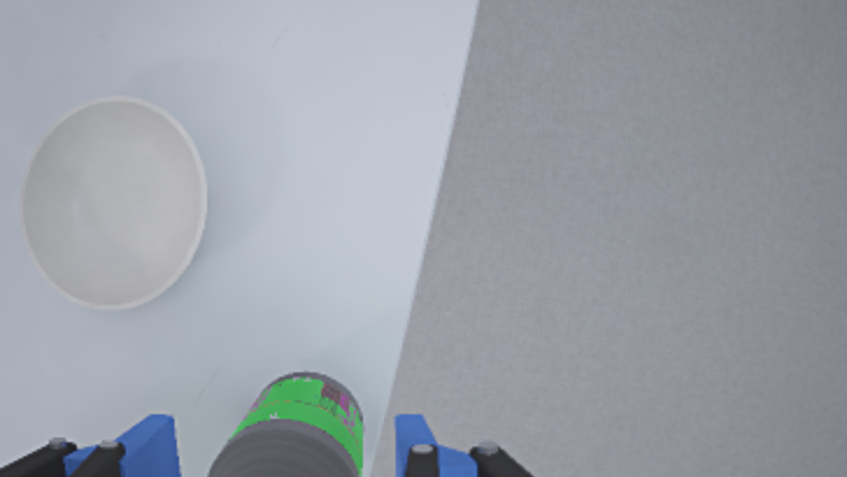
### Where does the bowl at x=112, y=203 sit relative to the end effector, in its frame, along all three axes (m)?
left: 0.127 meters; up: 0.080 meters; forward: 0.158 meters

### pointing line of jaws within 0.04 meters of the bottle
yes

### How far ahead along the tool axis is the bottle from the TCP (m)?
0.046 meters

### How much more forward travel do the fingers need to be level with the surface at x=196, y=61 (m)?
0.164 meters

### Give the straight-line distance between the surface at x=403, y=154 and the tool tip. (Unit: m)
0.199 meters

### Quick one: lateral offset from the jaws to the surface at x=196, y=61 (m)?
left: 0.077 meters

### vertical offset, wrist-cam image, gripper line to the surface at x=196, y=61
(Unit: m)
up: 0.163 meters

